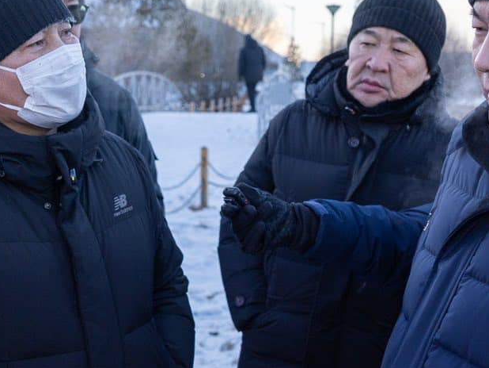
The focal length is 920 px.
When the black puffer jacket at (312, 300) and the white face mask are compared by distance to the camera, the closer is the white face mask.
The z-distance from the camera to the black glove at (269, 220) is 1.64 m.
Pixel (264, 297) is at a depth of 1.91 m.
Measured from the camera, pixel (322, 340) is 1.81 m away.
The estimated depth of pixel (170, 301) from the camera is 1.60 m.
The estimated depth of pixel (405, 70) from the camera is 1.86 m.
The segment joining the white face mask at (51, 87) and the black glove at (269, 220) has a length of 0.45 m.
